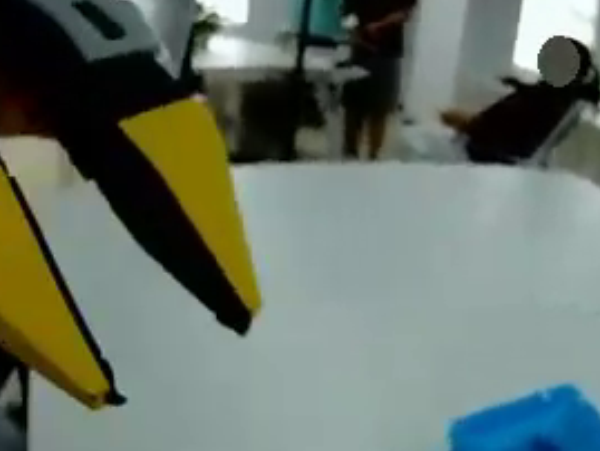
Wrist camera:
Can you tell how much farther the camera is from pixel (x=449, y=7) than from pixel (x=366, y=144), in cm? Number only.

49.8

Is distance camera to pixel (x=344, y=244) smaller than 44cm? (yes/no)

no

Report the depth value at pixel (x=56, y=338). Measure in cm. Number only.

7.7

